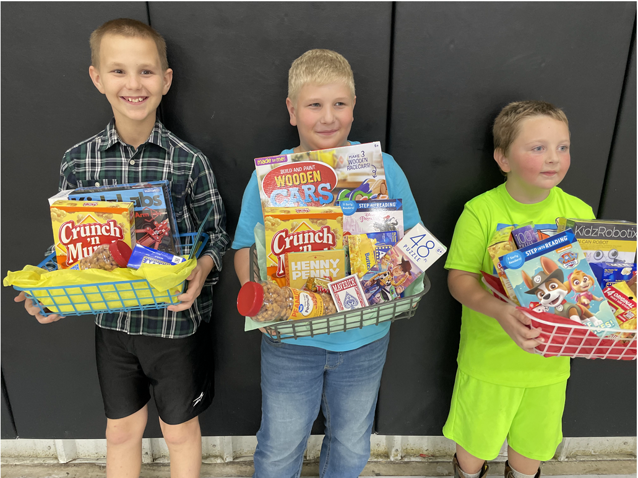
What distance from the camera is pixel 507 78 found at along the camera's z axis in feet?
5.15

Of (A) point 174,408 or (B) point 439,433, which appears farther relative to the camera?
(B) point 439,433

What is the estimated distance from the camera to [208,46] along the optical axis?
4.98ft

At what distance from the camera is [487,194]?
4.98 feet

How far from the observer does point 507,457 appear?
1.96m

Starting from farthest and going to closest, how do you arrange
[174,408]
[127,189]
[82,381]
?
[82,381] > [174,408] > [127,189]

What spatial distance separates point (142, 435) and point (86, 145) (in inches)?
44.8

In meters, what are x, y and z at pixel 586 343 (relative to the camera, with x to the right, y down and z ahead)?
(0.71, 0.28, 1.11)

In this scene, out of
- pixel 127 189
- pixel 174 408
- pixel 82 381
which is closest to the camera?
pixel 127 189

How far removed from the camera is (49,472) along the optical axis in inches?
76.4

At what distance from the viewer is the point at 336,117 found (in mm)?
1299

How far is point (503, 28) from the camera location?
4.99 ft

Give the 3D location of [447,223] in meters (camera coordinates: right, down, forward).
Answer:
(0.52, -0.06, 1.70)

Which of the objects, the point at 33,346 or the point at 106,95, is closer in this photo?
the point at 106,95

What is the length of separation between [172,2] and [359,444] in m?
1.71

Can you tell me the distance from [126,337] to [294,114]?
0.98 m

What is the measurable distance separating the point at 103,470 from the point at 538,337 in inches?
77.1

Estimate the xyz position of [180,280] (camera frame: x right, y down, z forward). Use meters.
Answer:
(-0.37, 0.11, 1.13)

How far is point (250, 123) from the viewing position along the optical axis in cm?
160

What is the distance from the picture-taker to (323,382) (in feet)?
4.97

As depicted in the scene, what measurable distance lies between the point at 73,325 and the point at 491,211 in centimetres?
174

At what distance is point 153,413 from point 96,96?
53.4 inches
